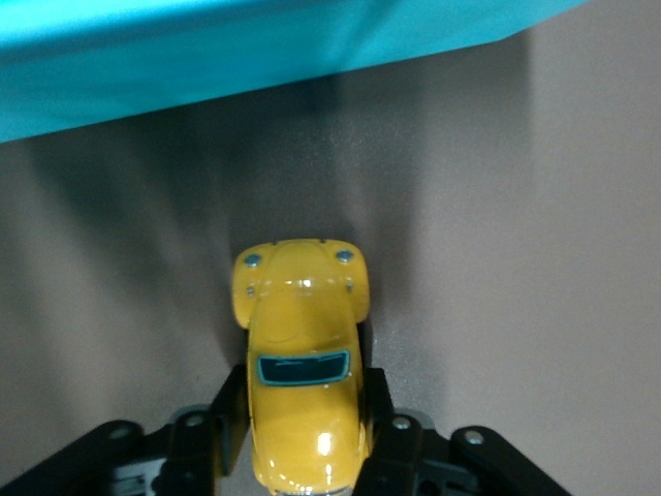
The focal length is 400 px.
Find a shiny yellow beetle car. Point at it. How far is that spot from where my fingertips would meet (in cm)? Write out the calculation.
Where the fingertips would meet: pixel (308, 403), depth ≈ 16.4 cm
Shiny yellow beetle car: pixel (300, 289), depth ≈ 13.6 cm
Forward = object depth - fingertip depth = 13.6 - 16.4 = -2.8 cm
Right of the fingertips ≈ -0.1 cm
Down from the fingertips ≈ -5.0 cm
Total distance = sqrt(forward^2 + right^2 + down^2) = sqrt((-2.8)^2 + (-0.1)^2 + (-5.0)^2) = 5.7 cm
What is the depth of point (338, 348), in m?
0.134
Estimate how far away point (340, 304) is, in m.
0.138
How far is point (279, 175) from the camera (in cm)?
14.8
